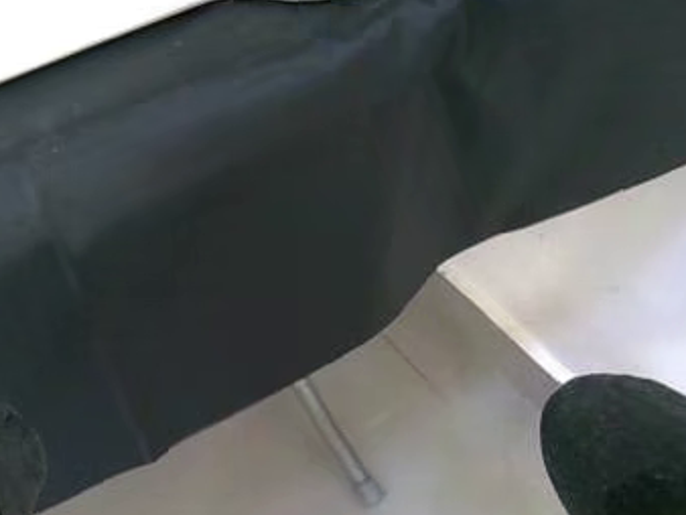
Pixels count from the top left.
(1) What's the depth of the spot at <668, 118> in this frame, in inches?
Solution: around 12.9 inches
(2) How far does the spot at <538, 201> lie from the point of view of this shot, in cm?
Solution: around 31.8 centimetres
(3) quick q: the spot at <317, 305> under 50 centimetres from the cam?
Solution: yes
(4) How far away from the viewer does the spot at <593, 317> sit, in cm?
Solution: around 83.4 centimetres
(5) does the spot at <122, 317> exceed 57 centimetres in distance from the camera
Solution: no
